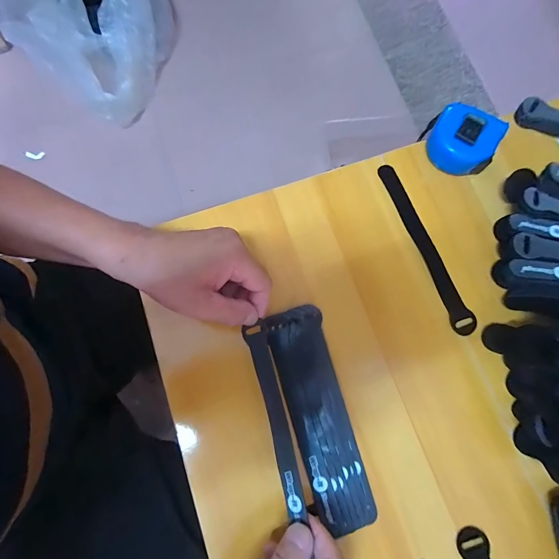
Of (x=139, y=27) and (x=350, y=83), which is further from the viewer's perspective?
(x=350, y=83)

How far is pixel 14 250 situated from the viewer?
1.008ft

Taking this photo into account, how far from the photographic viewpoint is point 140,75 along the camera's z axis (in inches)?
37.19

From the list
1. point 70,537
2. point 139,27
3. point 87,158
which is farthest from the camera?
point 87,158

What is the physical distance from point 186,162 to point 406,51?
30.25 inches

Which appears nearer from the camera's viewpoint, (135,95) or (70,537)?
(70,537)

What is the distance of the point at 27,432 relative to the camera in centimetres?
31.0

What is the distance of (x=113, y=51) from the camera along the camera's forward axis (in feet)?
3.066

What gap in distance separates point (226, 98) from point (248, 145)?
0.161 m

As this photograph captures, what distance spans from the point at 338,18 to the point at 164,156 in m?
0.715

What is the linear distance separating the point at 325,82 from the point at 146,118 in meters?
0.574

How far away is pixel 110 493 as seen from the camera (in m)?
0.401

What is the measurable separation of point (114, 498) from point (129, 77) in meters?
0.973

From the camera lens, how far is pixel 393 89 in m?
1.027

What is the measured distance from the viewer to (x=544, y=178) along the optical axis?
1.088 ft

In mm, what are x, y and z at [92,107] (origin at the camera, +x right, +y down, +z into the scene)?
(-510, -469, 914)

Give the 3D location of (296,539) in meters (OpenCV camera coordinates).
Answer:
(0.013, 0.198, 0.256)

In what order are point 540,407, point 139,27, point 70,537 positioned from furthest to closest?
point 139,27 → point 70,537 → point 540,407

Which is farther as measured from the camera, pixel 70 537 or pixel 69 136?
pixel 69 136

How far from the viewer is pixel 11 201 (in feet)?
0.894

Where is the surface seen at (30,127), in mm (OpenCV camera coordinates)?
(-726, -443, 978)

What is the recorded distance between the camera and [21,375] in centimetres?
33.1

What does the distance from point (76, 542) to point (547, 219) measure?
60.7 cm
